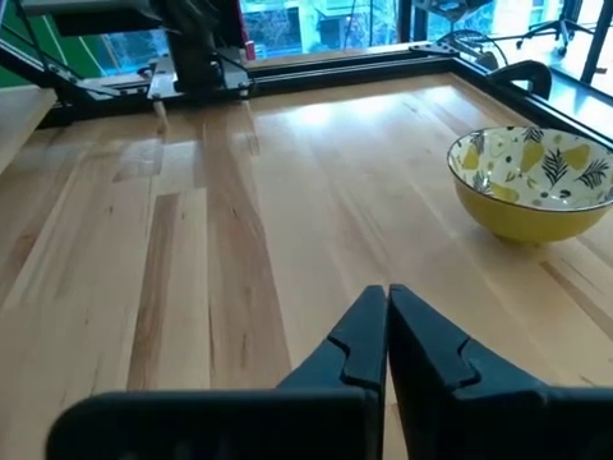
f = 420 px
Query: Estimate depth: point (597, 176).
Result: 11.1 inches
Query: From the camera's point of view, is point (455, 254) or point (40, 235) farther away?
Result: point (40, 235)
Query: Depth comparison between point (524, 314) and point (448, 30): which is farther?
Result: point (448, 30)
Query: Point (585, 284) and point (67, 132): which is further from the camera?
Result: point (67, 132)
